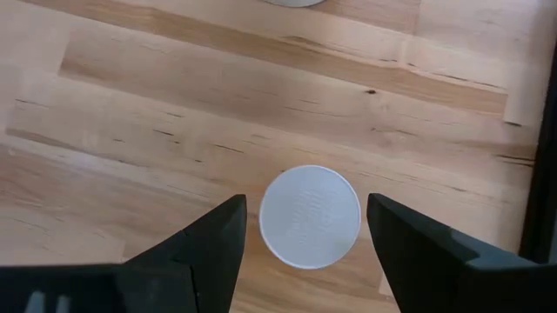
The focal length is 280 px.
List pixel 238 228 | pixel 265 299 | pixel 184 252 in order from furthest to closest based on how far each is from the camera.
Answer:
pixel 265 299, pixel 238 228, pixel 184 252

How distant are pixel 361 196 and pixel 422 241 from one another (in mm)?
120

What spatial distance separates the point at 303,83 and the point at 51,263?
206mm

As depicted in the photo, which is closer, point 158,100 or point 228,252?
point 228,252

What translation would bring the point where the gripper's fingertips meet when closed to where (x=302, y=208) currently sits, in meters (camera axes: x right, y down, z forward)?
(-0.003, 0.003, 0.012)

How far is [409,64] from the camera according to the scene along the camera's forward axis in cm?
19.5

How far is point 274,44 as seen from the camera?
19.5 cm

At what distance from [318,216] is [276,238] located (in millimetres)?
21

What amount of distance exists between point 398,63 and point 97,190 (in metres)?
0.223

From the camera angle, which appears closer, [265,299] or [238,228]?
[238,228]

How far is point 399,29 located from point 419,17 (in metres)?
0.017

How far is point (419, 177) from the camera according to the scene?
0.622 feet

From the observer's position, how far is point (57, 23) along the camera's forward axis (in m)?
0.195

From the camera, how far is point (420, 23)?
19.7cm

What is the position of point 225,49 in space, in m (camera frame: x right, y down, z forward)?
(-0.041, -0.075, 0.195)

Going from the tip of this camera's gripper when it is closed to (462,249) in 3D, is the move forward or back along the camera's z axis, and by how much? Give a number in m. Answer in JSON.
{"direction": "back", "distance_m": 0.047}

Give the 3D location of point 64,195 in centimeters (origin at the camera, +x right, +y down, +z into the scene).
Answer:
(-14.7, 2.5, 18.7)

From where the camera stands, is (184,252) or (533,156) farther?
(533,156)

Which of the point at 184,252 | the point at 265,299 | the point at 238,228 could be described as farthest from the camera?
the point at 265,299

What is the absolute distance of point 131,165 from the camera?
0.620 feet

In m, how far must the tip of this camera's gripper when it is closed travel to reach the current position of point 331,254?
0.027

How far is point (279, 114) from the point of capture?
7.56 inches

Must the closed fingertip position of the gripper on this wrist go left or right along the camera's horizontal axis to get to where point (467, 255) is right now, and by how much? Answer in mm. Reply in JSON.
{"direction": "right", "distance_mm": 29}

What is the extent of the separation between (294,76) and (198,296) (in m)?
0.160

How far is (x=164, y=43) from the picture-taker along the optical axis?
0.195 metres

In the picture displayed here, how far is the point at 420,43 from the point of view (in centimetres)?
19.6

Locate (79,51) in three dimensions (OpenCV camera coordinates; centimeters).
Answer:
(-14.3, -7.3, 19.4)
